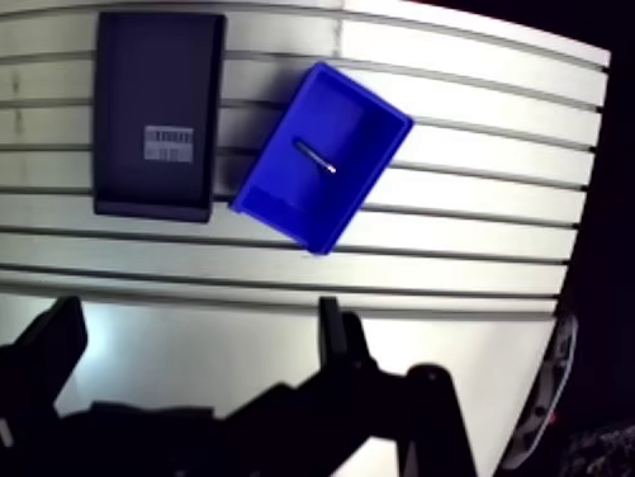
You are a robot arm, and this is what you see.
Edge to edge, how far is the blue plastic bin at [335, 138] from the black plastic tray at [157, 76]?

2.7 centimeters

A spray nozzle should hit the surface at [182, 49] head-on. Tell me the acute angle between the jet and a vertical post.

0°

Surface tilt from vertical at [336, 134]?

89°

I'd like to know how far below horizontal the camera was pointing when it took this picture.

68°

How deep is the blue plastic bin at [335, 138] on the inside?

7.3 centimeters

